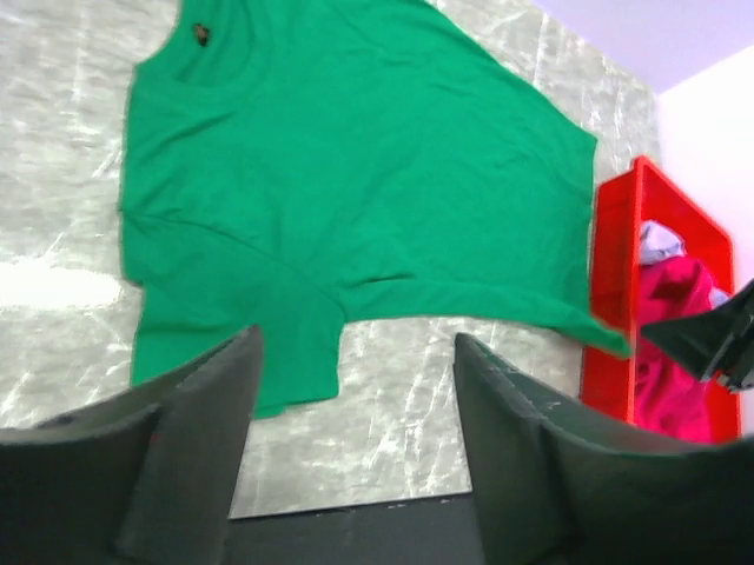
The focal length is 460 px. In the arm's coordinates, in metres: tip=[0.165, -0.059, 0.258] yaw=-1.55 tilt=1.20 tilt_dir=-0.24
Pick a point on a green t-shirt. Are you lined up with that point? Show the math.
Green t-shirt: pixel (338, 165)
Going straight down, the gripper lands at: (191, 373)
Offset right in the picture ≈ 0.118 m
Offset up in the picture ≈ 0.209 m
Picture right, in the arm's axes = (cos(yaw), sin(yaw)) = (cos(-1.55), sin(-1.55)) = (0.021, -1.000)
Picture up, in the arm's axes = (-sin(yaw), cos(yaw)) = (1.000, 0.021)
Move = offset right × picture right + offset up × picture up = 0.118 × (0.021, -1.000) + 0.209 × (1.000, 0.021) = (0.211, -0.114) m
New position = tip + move = (0.165, -0.059) + (0.211, -0.114) = (0.376, -0.173) m
Length of the move = √(0.211² + (-0.114)²) = 0.240 m
Lined up (within 0.02 m)? 0.240 ≥ 0.02, so no
